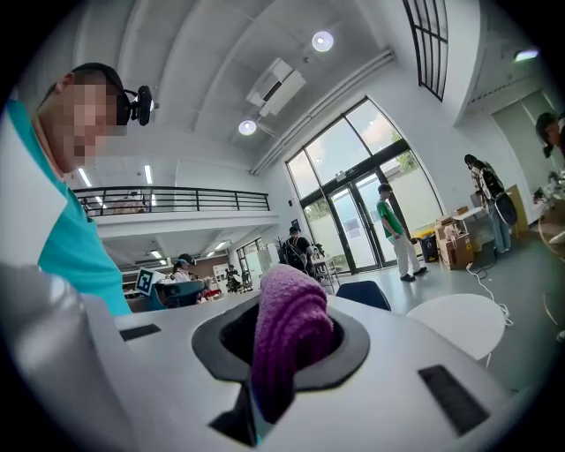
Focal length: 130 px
Q: Of the point at (168, 160) and the chair at (364, 294), which has the smaller depth? (Use "unknown" if it's out of view.)
A: chair at (364, 294)
Q: How much distance lies between the point at (305, 226) and the point at (179, 131), point to point? Report lengths in m.
A: 5.68
Q: Measured from the camera, is the point at (390, 171) farther than the point at (275, 124)?
A: No
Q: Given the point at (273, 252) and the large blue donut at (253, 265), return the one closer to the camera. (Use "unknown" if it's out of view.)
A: unknown
